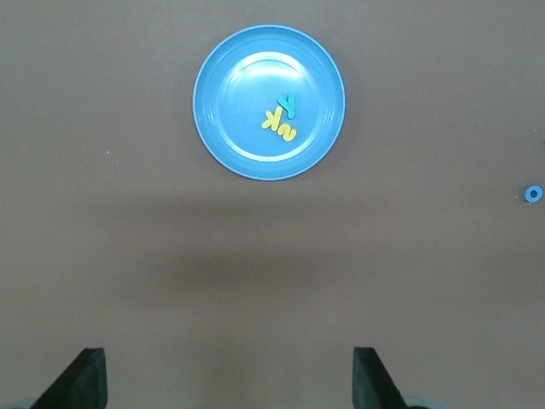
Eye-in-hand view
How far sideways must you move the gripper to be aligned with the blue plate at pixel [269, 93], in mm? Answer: 26 mm to the right
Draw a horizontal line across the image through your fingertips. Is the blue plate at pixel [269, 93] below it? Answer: no
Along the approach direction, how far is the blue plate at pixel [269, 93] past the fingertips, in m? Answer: 0.409 m
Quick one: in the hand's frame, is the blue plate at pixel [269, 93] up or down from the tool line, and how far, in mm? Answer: 166 mm up
